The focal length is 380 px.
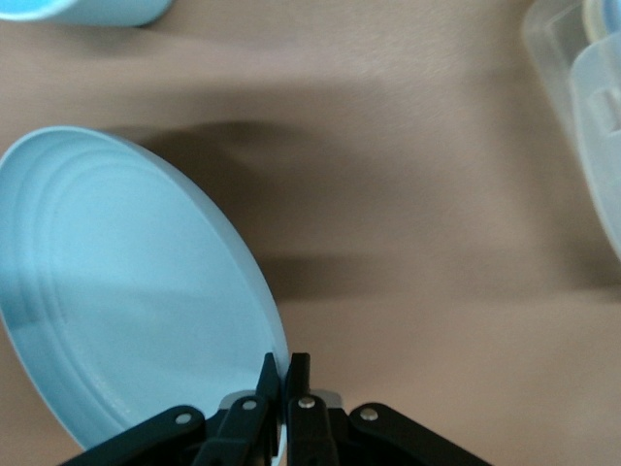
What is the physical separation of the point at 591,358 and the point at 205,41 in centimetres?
32.1

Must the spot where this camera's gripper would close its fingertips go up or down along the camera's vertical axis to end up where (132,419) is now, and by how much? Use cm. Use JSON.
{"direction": "down", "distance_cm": 4.0}

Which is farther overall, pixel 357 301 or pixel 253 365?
pixel 357 301

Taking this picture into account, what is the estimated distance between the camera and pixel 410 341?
260mm

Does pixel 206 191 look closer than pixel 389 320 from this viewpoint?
Yes

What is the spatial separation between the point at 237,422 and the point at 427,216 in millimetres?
166

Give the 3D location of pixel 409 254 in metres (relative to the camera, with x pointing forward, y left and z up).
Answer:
(0.238, -0.061, -0.013)

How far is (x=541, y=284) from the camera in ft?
0.79

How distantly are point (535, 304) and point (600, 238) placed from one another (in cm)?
5.6

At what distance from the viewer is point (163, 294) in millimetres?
173

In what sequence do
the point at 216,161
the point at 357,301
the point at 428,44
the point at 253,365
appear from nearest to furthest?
the point at 253,365 < the point at 428,44 < the point at 216,161 < the point at 357,301

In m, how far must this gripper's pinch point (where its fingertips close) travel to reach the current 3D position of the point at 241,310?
0.03

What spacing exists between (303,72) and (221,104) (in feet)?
0.16

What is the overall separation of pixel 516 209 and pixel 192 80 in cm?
20.3

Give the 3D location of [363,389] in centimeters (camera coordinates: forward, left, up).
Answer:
(27.6, -3.7, -11.5)

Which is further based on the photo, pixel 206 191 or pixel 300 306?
pixel 300 306

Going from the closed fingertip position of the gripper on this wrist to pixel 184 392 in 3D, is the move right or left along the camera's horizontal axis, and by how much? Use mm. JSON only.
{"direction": "left", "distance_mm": 54}

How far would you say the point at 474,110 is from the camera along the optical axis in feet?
0.68

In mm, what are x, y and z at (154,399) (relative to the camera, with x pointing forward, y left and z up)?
(196, 83, -87)

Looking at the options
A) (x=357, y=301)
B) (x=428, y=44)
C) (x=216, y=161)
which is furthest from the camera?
(x=357, y=301)

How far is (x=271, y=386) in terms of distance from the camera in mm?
131

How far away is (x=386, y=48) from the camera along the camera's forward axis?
7.73 inches

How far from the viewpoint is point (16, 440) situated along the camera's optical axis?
307 millimetres

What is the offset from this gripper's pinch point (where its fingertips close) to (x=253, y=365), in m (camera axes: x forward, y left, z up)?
(0.003, 0.016, 0.001)

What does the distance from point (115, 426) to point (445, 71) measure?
260 mm

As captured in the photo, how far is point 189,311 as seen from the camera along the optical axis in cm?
17.1

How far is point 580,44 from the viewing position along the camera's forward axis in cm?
19.2
